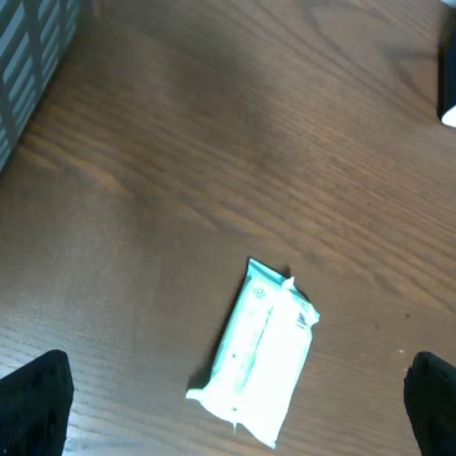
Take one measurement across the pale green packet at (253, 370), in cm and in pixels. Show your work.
True size ~ 12.2 cm
Endpoints: (230, 421), (294, 286)
Size in the image = sqrt((294 - 230)**2 + (421 - 286)**2) = 149 px
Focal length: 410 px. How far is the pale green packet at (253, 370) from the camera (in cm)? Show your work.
Depth = focal length * true size / size in the image = 410 * 12.2 / 149 = 33.6 cm
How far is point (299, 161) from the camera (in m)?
0.40
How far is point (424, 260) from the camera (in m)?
0.43
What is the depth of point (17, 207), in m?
0.31
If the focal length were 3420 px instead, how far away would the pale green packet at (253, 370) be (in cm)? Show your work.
Depth = focal length * true size / size in the image = 3420 * 12.2 / 149 = 280.0 cm
